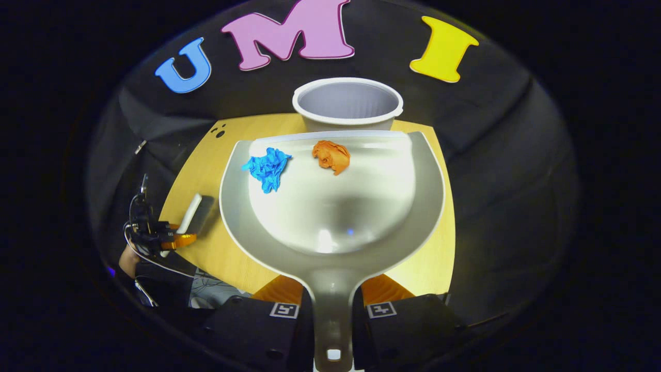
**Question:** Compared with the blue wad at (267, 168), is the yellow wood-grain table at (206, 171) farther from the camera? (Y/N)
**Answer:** Y

